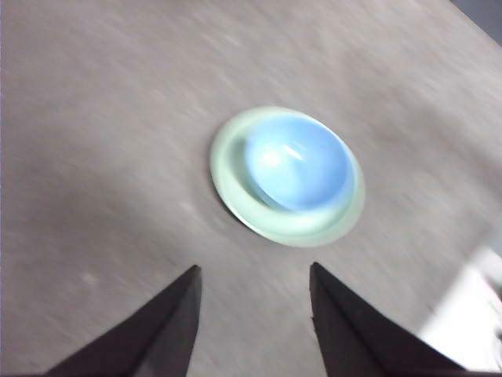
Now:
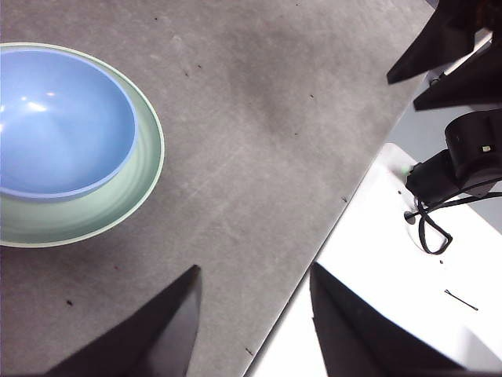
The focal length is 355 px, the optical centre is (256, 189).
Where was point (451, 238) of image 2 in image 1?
out of view
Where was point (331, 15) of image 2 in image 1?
[434, 111]
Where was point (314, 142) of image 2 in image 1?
[406, 248]
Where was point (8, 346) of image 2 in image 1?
out of view
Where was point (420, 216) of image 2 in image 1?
out of view
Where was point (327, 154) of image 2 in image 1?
[419, 262]
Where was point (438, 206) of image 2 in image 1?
out of view
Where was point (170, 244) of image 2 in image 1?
[261, 345]
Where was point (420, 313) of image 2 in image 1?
out of view
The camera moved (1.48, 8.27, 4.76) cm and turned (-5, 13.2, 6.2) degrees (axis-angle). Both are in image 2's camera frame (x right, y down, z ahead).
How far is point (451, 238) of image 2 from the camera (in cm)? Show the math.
In image 1: out of view, so can't triangulate
Estimated depth ≈ 50.2 cm
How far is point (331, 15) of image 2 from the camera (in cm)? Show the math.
In image 1: (434, 111)
Lens distortion: small
Corrected for the turn = (434, 111) rotated by (5, -13.2, -6.2) degrees = (334, 72)
Shift in y = 72 - 15 = 57 px
Pixels from centre = 72 - 189 = -117 px
Depth = (focal length × move down - pixels from centre × move ahead) / shift = (355 × 8.27 - (-117) × 4.76) / 57 = (2935.85 - (-556.92)) / 57 = 3492.77 / 57 = 61.3 cm
